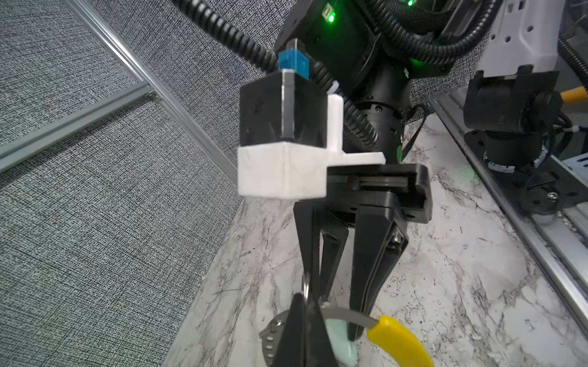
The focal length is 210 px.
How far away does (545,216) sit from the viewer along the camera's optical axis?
272 mm

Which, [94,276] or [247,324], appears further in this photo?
[94,276]

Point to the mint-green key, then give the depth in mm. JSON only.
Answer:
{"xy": [340, 341], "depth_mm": 128}

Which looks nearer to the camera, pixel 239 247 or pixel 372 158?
pixel 372 158

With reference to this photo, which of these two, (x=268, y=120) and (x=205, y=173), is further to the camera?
(x=205, y=173)

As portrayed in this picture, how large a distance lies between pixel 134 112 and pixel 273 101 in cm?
76.6

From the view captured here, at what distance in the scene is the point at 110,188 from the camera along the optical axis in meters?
0.527

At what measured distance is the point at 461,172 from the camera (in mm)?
385

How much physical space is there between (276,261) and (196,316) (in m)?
0.250

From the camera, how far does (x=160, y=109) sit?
69.3cm

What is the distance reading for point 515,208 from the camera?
294 millimetres

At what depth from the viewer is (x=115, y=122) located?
0.573 meters

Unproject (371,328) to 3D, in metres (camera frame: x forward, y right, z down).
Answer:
(0.110, 0.037, 0.070)

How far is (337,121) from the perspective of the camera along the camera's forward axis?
3.51 inches

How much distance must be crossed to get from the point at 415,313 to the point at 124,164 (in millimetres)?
741

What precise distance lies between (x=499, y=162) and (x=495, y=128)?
77mm

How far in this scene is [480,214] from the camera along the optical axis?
31.7cm

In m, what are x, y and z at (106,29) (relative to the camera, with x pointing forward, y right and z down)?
(0.590, -0.566, -0.427)
